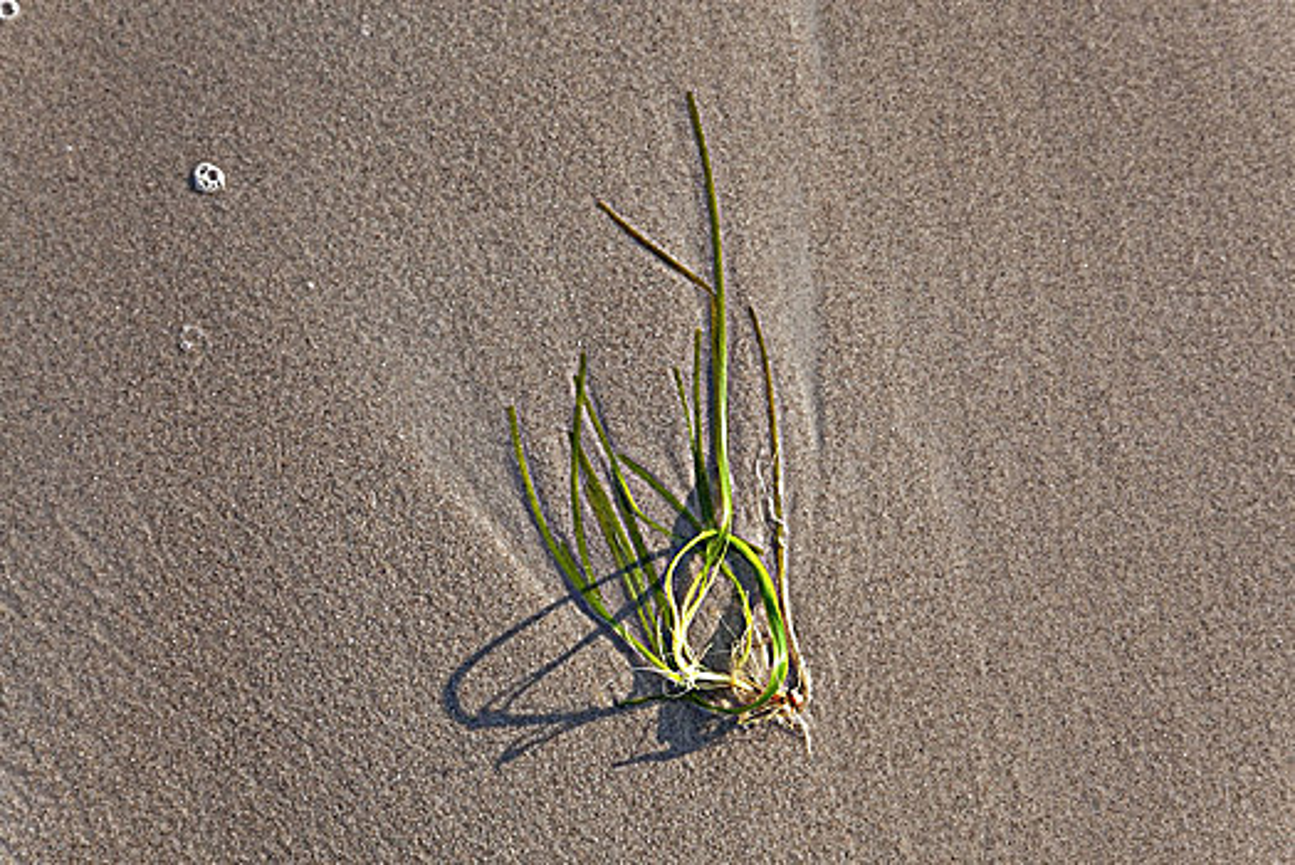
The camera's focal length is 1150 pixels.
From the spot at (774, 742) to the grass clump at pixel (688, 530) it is 7.4 centimetres.
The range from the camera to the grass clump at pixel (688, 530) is 37.5 centimetres.
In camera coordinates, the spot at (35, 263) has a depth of 37.4 centimetres.
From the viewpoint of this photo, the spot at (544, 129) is 38.3 centimetres away.
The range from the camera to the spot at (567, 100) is 38.4 centimetres.
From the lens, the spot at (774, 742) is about 36.9 centimetres away.
